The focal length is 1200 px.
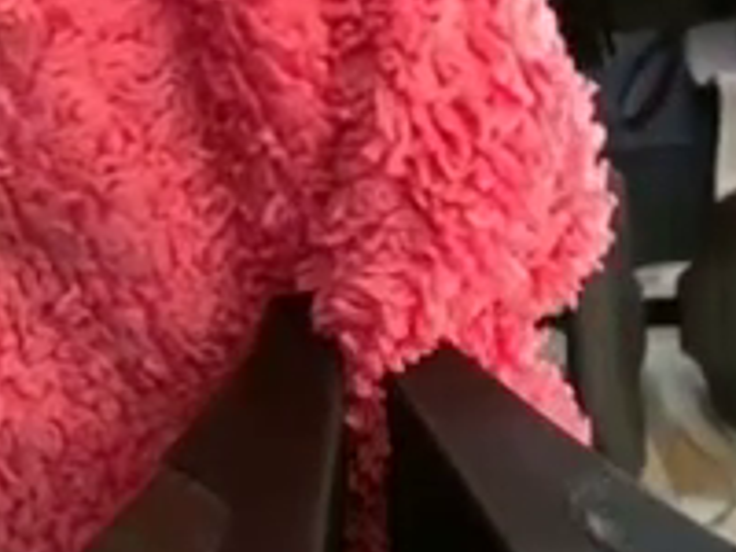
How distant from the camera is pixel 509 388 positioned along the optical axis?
9.4 centimetres

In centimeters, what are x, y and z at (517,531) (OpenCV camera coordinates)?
(0.8, 1.4, 6.9)

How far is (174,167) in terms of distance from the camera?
9.9cm

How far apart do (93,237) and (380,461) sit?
0.030 metres

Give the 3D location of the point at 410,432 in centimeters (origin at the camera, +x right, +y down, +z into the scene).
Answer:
(0.3, 1.1, 8.5)

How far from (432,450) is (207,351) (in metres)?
0.030

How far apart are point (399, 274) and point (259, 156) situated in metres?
0.015

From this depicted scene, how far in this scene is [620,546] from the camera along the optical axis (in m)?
0.067

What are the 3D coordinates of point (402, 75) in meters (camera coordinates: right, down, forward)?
(0.003, -0.016, 0.097)

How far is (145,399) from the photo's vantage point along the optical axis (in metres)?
0.106

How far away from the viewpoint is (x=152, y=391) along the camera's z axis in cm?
10.6

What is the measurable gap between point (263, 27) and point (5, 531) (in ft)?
0.169

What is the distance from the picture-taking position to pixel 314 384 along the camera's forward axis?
0.293 ft

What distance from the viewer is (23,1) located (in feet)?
0.295

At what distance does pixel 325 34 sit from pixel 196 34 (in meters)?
0.011

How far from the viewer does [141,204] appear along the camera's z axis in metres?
0.098

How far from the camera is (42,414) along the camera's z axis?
0.104 m
